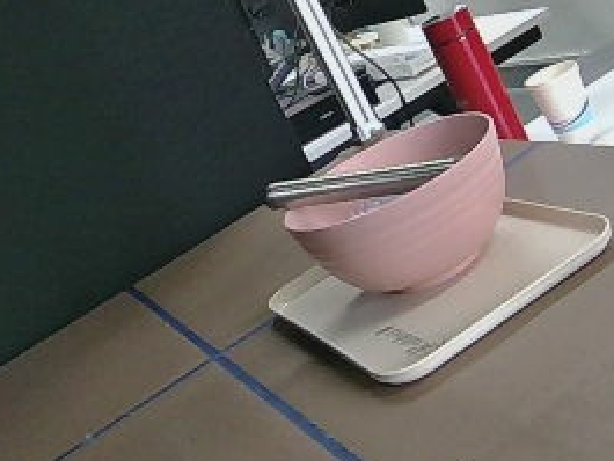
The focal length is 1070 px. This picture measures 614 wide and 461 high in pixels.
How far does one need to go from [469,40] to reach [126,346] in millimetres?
557

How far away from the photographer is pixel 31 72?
1299 millimetres

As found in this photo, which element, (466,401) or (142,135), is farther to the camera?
(142,135)

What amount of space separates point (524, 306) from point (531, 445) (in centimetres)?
17.6

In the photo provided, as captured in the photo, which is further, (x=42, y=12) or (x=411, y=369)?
(x=42, y=12)

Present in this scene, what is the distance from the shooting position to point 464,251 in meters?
0.86

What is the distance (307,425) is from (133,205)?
0.64 meters

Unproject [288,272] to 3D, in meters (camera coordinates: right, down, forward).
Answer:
(-0.019, 0.043, 1.122)

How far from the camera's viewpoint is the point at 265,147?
56.29 inches

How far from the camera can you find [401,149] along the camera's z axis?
981mm

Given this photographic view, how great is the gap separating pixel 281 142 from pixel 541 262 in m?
0.66

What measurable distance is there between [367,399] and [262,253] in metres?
0.47

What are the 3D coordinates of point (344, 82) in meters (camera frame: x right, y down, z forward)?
(0.050, -0.199, 1.423)

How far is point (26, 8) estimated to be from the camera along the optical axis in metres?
1.29

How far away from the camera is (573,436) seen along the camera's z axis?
0.61 metres

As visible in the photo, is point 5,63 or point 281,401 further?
point 5,63

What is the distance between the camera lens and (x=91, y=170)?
133.9 centimetres

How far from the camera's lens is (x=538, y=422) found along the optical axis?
64.4 cm

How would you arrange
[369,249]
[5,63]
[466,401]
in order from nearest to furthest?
[466,401]
[369,249]
[5,63]

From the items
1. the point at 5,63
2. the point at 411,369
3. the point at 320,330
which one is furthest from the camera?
the point at 5,63

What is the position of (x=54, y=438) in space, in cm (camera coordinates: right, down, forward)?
(-23.3, 19.1, 101.0)

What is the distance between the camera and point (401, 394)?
0.76 metres

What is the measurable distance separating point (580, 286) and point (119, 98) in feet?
2.44
